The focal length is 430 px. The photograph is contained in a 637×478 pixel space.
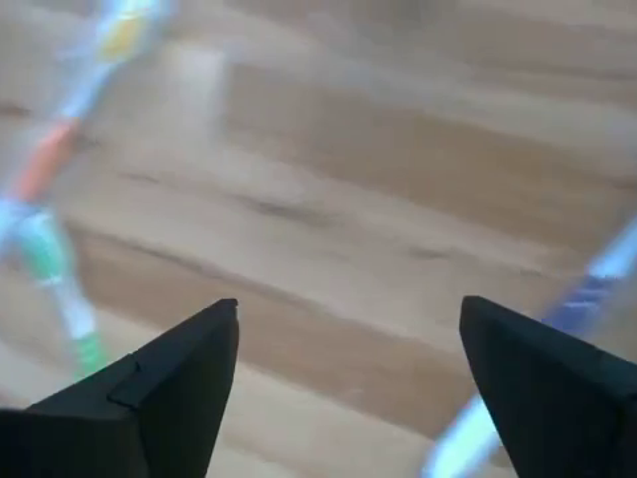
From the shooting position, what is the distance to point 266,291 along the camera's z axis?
0.625 ft

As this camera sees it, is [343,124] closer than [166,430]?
No

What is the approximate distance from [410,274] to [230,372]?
9.4 cm

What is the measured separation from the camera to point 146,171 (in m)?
0.19

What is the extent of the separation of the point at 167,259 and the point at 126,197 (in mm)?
34

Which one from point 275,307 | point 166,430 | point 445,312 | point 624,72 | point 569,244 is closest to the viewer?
point 166,430

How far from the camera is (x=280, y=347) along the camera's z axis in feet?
0.65

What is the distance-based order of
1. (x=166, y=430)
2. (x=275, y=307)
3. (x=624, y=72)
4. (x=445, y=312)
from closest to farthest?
(x=166, y=430)
(x=624, y=72)
(x=445, y=312)
(x=275, y=307)

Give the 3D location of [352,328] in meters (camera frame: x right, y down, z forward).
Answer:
(0.015, 0.039, 0.185)

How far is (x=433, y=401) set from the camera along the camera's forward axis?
0.19 meters

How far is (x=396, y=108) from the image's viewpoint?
152mm

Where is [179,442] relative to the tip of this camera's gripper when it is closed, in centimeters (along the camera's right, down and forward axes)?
(-3.3, 1.6, -3.8)

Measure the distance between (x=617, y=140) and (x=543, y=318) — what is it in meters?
0.07

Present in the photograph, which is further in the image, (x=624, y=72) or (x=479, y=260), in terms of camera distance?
(x=479, y=260)

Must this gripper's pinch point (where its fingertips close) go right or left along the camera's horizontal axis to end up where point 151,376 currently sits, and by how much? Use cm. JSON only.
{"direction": "left", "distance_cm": 3.6}

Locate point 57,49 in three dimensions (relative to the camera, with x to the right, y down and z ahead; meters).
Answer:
(-0.111, -0.081, 0.180)

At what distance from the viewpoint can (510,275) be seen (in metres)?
0.16

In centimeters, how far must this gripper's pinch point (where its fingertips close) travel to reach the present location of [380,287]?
6.8

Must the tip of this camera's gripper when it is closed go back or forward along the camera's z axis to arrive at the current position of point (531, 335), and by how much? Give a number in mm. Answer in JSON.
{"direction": "back", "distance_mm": 28}

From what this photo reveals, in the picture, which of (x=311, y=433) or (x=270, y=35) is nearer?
(x=270, y=35)

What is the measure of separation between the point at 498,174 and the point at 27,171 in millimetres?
211

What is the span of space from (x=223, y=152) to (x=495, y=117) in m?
0.10

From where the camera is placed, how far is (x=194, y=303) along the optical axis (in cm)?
20.3

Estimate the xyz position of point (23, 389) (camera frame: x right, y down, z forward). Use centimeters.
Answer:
(-18.0, 9.2, 25.8)

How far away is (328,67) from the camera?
15.4 centimetres

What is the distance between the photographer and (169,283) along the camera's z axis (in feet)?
0.67

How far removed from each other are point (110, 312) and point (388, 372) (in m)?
0.14
